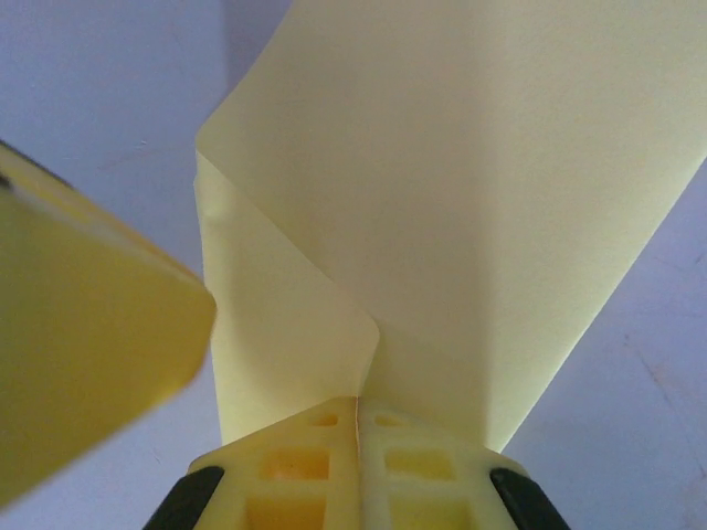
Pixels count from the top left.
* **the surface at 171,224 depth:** 119 mm
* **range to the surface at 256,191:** 111 mm
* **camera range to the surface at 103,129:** 131 mm
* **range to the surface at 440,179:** 95 mm
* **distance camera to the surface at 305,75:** 108 mm
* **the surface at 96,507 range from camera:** 121 mm
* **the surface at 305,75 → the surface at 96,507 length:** 131 mm
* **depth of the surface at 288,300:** 105 mm
